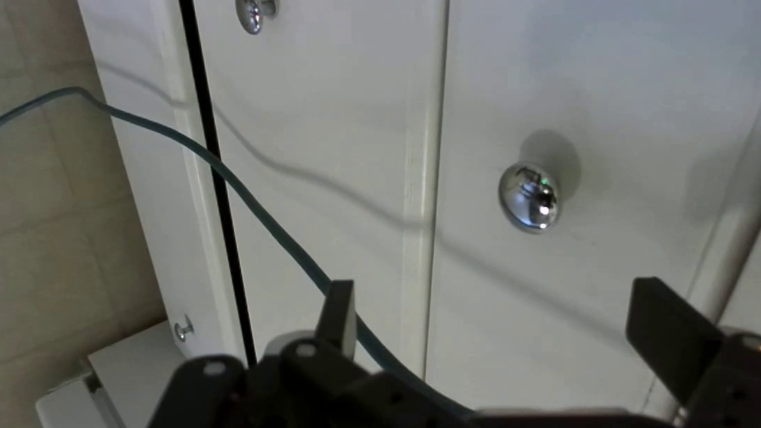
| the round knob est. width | 3 cm |
